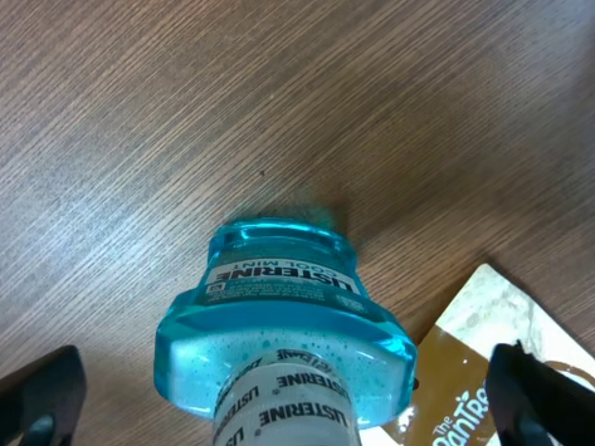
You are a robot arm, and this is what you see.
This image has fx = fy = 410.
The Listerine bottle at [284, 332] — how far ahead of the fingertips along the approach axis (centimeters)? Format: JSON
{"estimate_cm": 1.2}
